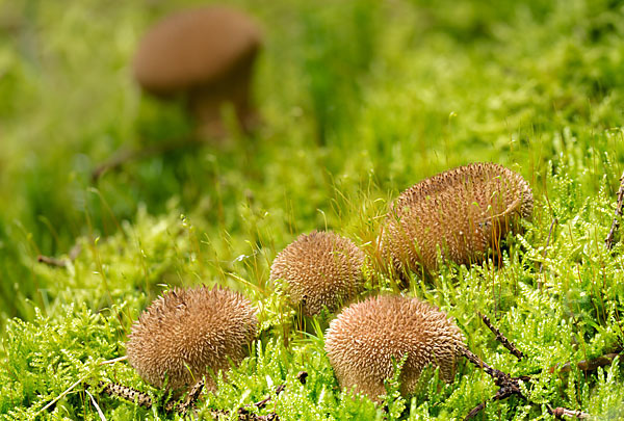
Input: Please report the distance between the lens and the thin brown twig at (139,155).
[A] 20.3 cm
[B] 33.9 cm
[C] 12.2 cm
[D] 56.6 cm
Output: B
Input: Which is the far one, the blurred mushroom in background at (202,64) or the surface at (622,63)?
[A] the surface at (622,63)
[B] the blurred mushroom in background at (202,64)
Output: B
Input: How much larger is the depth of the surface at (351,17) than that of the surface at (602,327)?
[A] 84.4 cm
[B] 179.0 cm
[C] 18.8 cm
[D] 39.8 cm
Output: C
